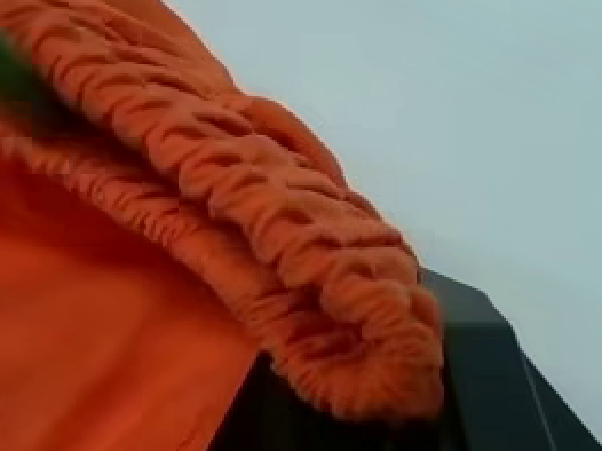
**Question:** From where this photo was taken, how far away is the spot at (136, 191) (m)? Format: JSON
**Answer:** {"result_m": 0.070}

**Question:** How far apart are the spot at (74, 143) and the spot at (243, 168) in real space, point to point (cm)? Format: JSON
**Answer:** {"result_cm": 1.5}

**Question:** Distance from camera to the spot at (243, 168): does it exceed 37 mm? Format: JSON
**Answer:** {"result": true}

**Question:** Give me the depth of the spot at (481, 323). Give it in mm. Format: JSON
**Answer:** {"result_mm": 70}

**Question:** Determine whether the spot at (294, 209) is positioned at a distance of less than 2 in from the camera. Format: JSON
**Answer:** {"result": false}

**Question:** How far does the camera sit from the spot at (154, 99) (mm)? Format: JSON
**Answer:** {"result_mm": 69}

